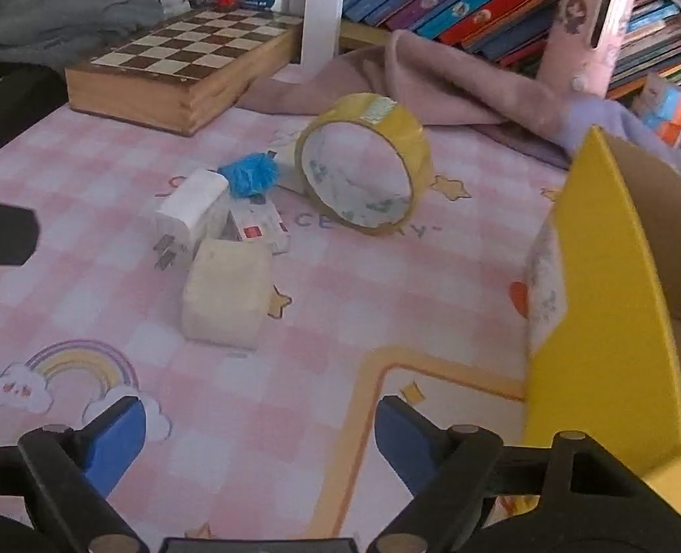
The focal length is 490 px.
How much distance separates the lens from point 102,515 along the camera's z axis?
5.7 cm

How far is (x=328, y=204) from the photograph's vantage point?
0.34 metres

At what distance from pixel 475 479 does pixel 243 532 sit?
154 millimetres

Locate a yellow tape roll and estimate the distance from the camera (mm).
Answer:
[363,170], 402 mm

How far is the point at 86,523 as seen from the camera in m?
0.05

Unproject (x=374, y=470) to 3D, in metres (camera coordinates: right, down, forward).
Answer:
(0.019, 0.093, 0.224)

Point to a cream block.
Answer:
[225,294]

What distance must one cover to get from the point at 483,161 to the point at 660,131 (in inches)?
10.95

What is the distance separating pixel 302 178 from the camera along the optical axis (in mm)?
339

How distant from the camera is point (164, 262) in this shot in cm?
27.6

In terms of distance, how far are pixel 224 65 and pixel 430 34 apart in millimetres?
301

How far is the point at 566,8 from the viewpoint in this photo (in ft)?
1.46

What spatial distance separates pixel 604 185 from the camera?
23.5cm

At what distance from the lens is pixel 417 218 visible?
1.213 feet

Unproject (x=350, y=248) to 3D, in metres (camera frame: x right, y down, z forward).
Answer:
(0.007, -0.019, 0.332)

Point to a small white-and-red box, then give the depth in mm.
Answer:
(261, 229), 308 mm

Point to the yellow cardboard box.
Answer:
(602,278)

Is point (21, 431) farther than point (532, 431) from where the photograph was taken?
No

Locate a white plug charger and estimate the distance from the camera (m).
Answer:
(189,216), 0.267 m

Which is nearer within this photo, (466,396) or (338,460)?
(338,460)

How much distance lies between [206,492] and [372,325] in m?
0.14

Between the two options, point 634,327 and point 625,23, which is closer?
point 634,327
